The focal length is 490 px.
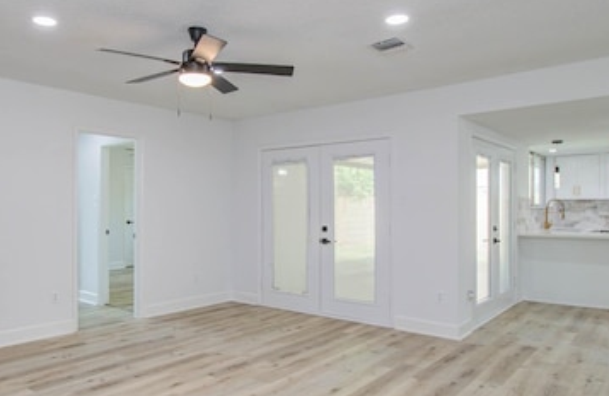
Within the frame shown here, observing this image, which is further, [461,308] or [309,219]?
[309,219]

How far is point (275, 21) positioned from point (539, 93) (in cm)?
268

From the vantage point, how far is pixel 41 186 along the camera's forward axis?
462 centimetres

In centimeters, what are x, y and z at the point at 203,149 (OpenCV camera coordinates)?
(-138, -65, 642)

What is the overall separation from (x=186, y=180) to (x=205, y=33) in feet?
10.3

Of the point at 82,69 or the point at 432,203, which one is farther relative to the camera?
the point at 432,203

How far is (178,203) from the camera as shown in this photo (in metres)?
6.04

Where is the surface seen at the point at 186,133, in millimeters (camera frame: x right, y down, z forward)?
(-1553, -830, 6183)

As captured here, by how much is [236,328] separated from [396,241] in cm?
200

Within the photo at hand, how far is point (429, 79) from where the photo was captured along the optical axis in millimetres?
4896

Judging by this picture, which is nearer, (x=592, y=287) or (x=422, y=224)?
(x=422, y=224)

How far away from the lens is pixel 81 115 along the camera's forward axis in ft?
16.4

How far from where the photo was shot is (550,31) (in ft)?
12.0

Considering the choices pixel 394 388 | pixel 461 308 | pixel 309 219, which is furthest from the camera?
pixel 309 219

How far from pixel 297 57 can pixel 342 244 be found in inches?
103

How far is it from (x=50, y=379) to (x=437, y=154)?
417 cm

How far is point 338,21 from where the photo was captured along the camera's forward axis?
3.32 meters

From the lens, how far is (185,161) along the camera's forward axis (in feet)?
20.2

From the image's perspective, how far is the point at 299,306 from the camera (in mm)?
6195

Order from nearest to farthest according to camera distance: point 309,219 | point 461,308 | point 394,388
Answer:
1. point 394,388
2. point 461,308
3. point 309,219

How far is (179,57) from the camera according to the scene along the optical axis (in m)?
3.92

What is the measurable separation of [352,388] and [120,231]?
727 cm

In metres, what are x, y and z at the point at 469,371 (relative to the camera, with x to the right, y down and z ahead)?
(1.31, 1.40, 4.10)
